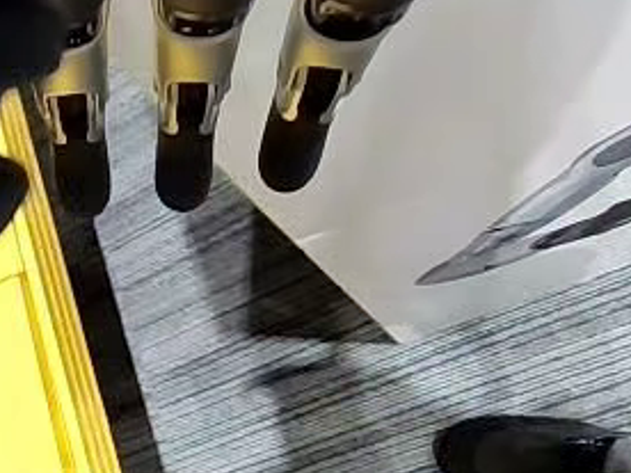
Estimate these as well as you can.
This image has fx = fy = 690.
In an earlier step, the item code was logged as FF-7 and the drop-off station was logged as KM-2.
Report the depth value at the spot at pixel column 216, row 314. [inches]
24.8in
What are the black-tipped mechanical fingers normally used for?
Gripping and moving things
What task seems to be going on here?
A robotic hand seems to be reaching towards a white sheet-like item on a striped surface.
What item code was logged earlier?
FF-7
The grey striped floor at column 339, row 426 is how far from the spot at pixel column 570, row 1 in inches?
17.6in
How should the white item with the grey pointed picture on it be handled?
Hold it gently by an edge so it doesn't crease or tear.
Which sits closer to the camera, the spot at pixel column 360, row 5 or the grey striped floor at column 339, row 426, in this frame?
the spot at pixel column 360, row 5
